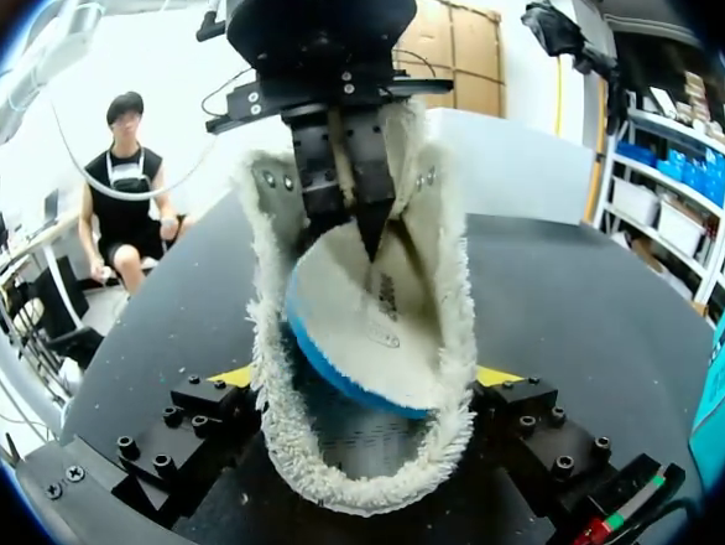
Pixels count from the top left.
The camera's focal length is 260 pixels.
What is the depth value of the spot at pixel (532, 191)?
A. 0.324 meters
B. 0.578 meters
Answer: A
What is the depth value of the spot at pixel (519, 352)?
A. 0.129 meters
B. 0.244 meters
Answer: A
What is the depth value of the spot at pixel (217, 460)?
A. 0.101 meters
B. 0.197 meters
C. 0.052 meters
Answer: C
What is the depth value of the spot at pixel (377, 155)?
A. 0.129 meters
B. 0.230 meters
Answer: A
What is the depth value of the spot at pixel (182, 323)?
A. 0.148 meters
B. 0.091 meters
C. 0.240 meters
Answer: A
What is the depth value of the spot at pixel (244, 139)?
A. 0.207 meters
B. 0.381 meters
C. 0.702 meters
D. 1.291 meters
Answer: D
